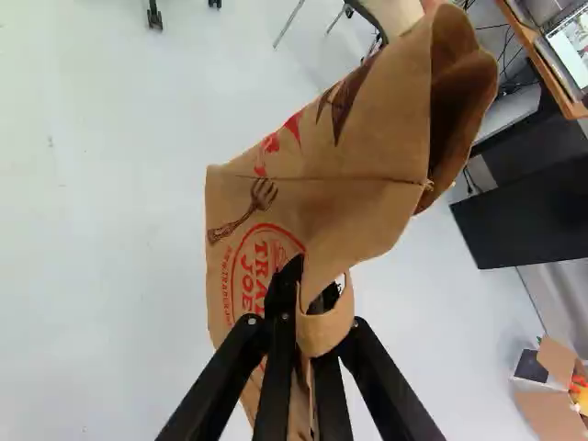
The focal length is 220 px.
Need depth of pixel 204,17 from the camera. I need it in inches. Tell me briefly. The distance between the lens and pixel 204,17 is 43.5 inches.
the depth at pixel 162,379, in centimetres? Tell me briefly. The z-distance from the camera to pixel 162,379 is 68.1 centimetres.
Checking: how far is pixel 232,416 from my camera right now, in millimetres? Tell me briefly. Pixel 232,416 lies at roughly 730 millimetres from the camera.
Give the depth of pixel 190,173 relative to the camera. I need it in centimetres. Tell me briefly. From the lens, pixel 190,173 is about 88.1 centimetres away.
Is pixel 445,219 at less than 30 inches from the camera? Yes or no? No.
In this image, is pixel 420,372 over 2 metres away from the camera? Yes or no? No.
